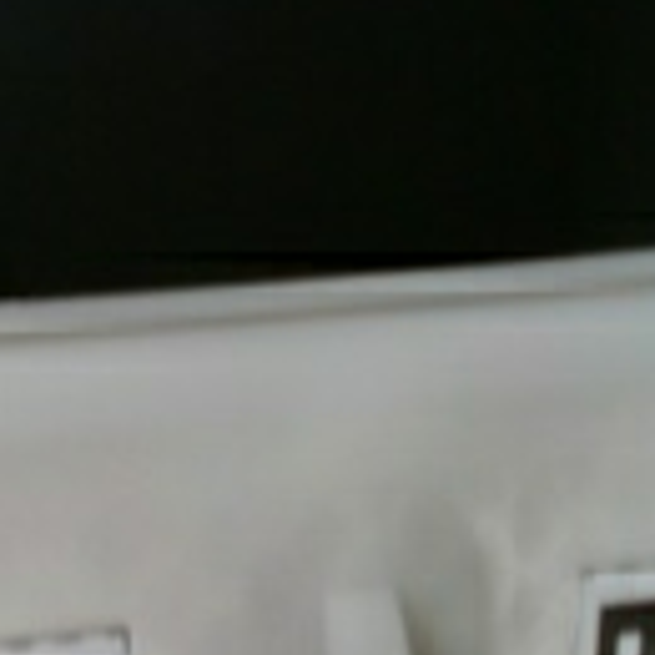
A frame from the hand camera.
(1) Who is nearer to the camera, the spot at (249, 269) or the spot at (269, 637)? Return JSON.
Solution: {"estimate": "spot at (269, 637)"}
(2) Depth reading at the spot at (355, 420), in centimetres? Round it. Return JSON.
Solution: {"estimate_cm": 10}
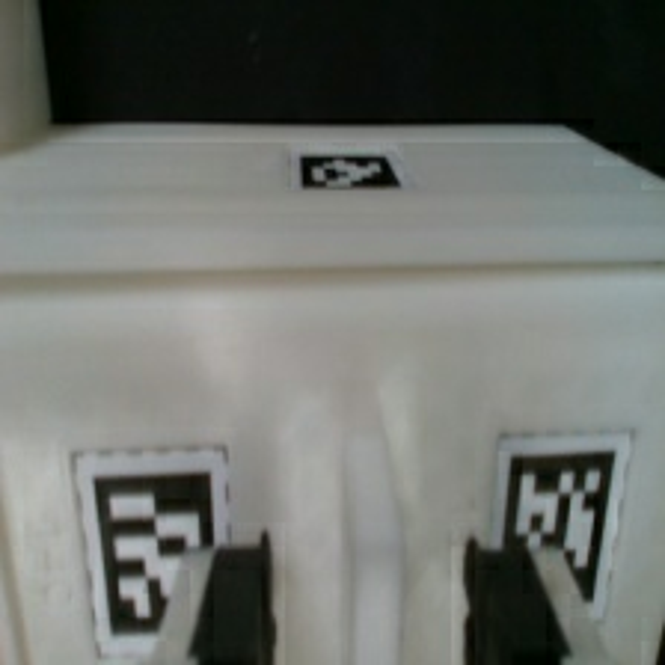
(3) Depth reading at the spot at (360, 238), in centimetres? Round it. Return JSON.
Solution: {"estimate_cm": 8}
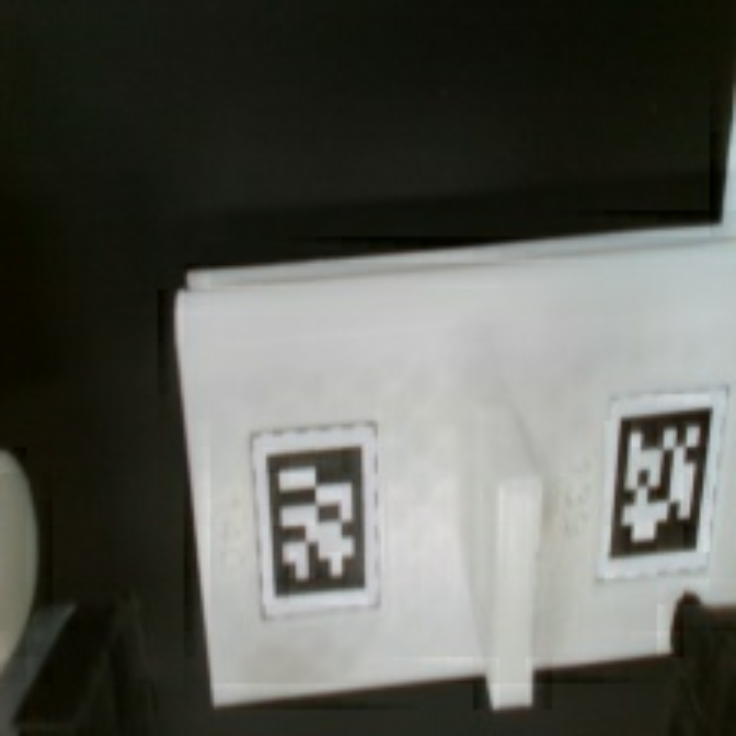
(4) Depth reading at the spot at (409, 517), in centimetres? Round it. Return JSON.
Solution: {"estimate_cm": 11}
